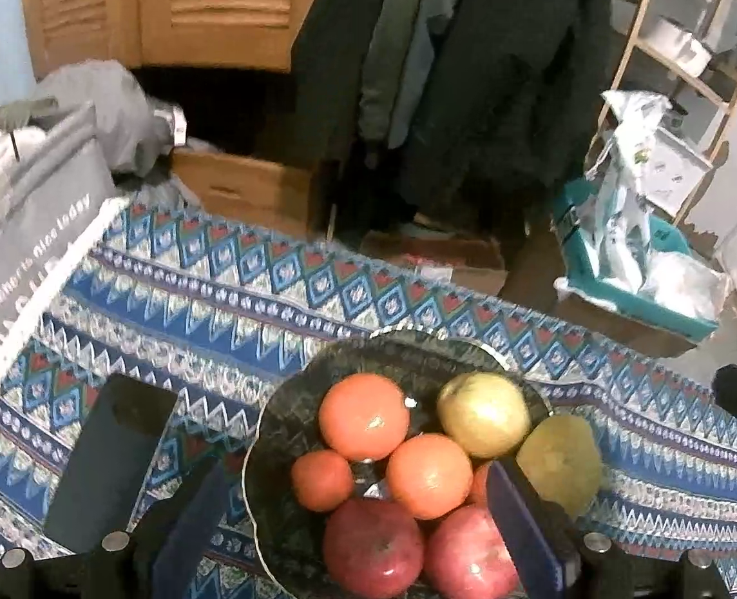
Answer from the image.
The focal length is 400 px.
<question>Is the point at [625, 284] more distant from the camera than 20 cm? Answer yes or no.</question>
<answer>Yes</answer>
<question>Distance to the point at [312, 231] exceeds distance to the point at [200, 354] by how much? Round it.</question>
<answer>About 54 cm.</answer>
<question>The point at [451, 86] is how far from the camera? Round it.</question>
<answer>Roughly 45 cm.</answer>
<question>How far back from the lens is the point at [124, 173]? Round it.</question>
<answer>Estimated at 62 cm.</answer>
<question>how far apart the point at [625, 284] and the point at [124, 173]
Round it.</question>
<answer>Straight line: 90 cm.</answer>
<question>Depth of the point at [118, 525] from the viewer? Round it.</question>
<answer>About 21 cm from the camera.</answer>
<question>Guess how far the point at [136, 501] is from the lens. Round it.</question>
<answer>Depth: 23 cm.</answer>
